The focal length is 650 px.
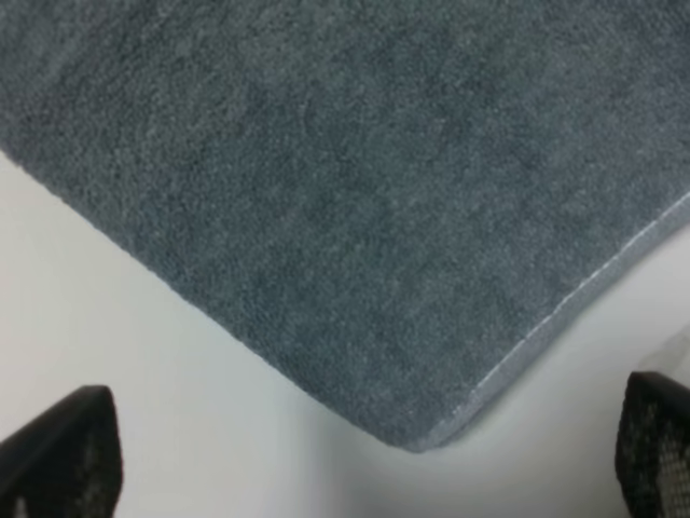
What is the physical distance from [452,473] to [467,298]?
6.3cm

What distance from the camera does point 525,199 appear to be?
189mm

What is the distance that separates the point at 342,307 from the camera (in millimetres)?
200

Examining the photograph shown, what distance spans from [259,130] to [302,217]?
0.091 ft

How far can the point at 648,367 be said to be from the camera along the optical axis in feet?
0.688

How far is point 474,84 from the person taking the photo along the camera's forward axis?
181 millimetres

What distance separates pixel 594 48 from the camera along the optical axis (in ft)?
0.583

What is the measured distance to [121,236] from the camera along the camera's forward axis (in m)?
0.197

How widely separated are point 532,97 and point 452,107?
0.071 ft

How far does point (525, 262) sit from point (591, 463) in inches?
3.04

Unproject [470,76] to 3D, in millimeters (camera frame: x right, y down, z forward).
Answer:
(34, -50, 180)

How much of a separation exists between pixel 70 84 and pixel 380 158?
0.292 ft

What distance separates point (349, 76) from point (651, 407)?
11.8cm

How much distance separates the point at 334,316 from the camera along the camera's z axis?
0.659 feet

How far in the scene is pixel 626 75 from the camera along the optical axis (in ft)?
0.588

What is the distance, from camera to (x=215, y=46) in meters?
0.181

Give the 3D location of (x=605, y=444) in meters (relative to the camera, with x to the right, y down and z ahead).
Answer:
(0.085, 0.060, 0.218)

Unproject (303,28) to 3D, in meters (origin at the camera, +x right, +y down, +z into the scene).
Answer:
(-0.012, -0.062, 0.178)
